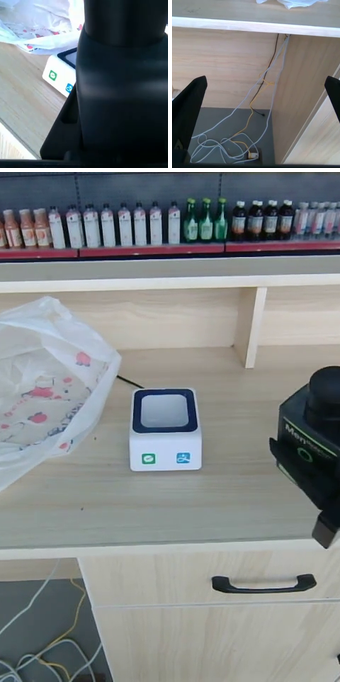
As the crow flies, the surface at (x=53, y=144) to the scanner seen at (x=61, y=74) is 9.0 inches.
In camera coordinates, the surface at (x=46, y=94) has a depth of 11.9 inches.
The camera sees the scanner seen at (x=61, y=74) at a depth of 11.6 inches.
